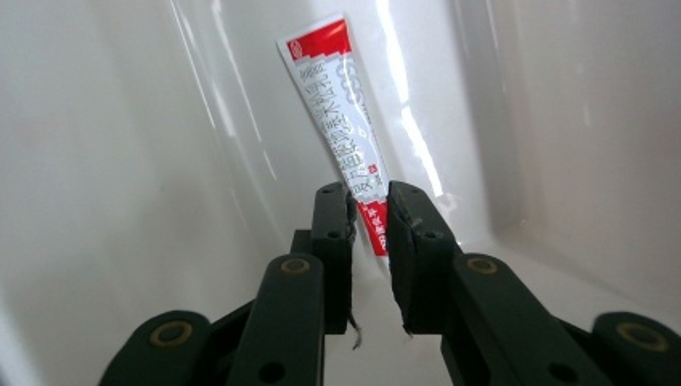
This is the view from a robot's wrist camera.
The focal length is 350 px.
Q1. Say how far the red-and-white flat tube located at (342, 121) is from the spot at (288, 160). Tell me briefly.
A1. Approximately 36 mm.

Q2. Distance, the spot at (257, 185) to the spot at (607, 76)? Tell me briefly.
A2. Straight line: 187 mm.

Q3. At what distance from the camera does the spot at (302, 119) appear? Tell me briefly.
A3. It's roughly 182 mm from the lens.

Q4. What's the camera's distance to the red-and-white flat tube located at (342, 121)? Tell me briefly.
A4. It's roughly 176 mm from the lens.

